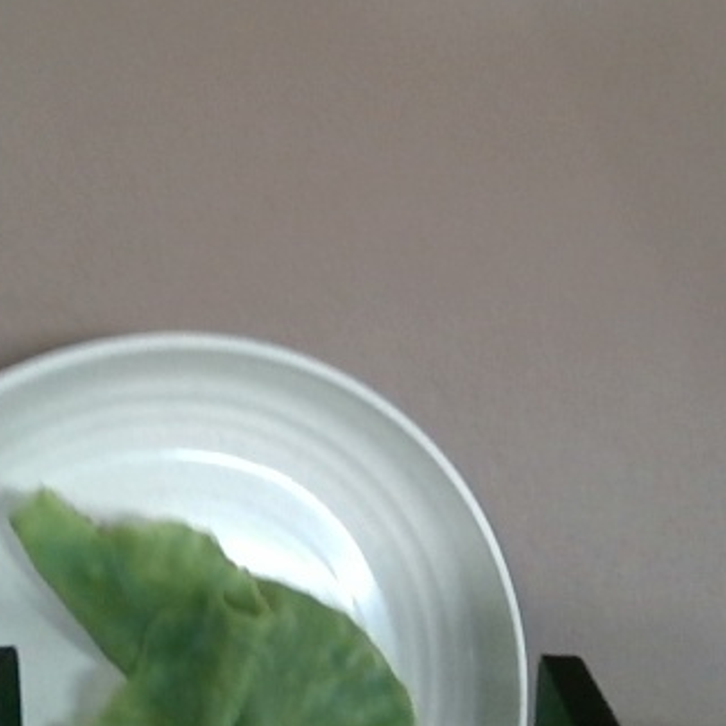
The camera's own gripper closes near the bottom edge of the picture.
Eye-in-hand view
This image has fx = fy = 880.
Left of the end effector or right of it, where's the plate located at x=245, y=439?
Left.
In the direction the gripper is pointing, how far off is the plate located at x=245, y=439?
75 mm.
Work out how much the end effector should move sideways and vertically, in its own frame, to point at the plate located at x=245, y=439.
Left: 14 mm, up: 36 mm.
